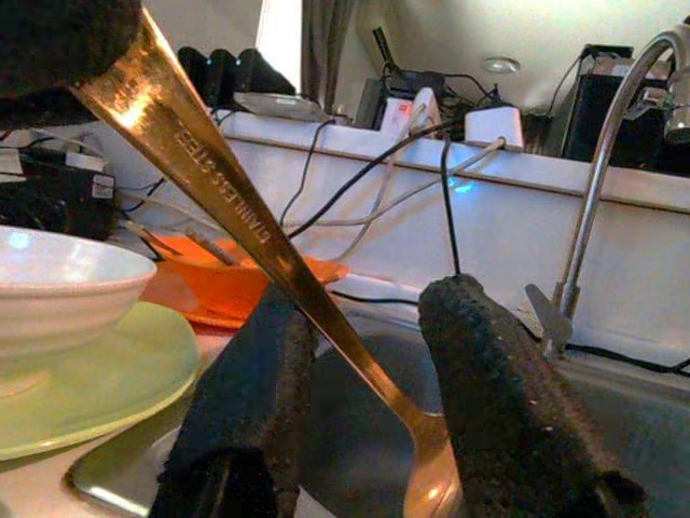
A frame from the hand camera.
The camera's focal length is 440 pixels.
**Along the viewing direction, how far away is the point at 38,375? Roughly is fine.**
19 cm

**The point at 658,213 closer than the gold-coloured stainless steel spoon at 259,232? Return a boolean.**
false

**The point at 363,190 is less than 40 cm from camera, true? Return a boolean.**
false

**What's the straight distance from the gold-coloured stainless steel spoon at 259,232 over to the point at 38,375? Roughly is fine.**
18 cm

